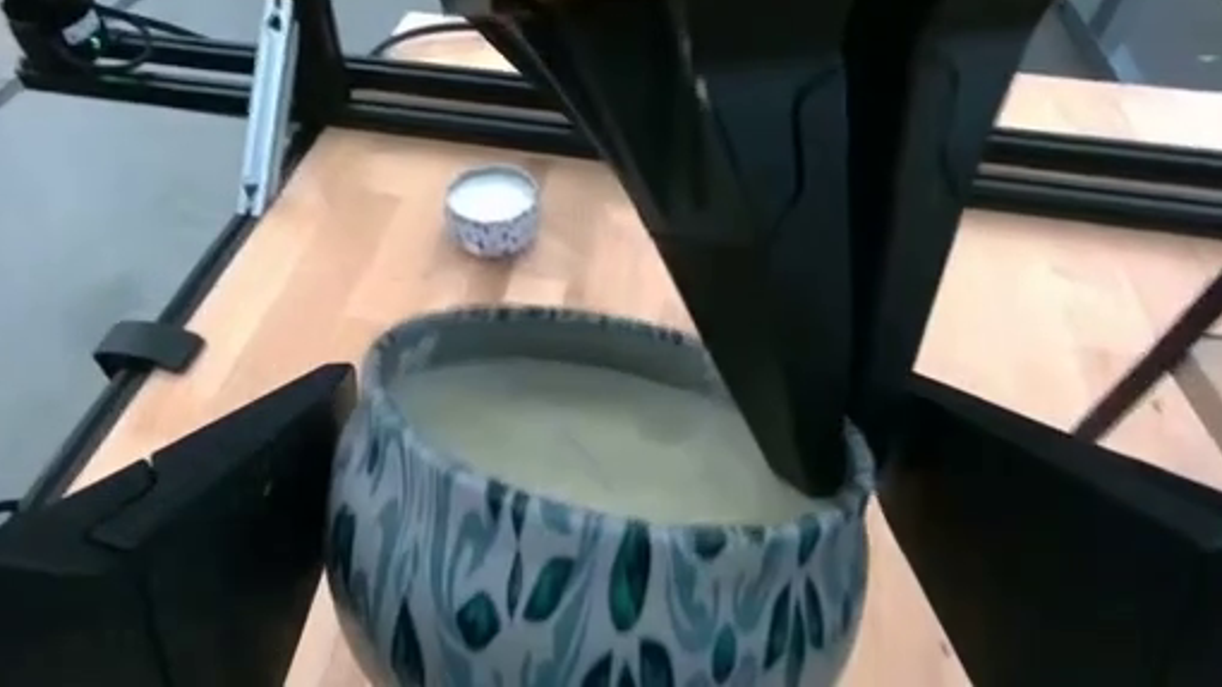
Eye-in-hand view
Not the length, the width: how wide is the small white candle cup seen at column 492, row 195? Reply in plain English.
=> The small white candle cup seen at column 492, row 195: about 0.057 m.
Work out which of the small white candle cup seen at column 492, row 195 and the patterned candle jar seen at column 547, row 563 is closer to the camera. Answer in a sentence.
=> The nearer one is the patterned candle jar.
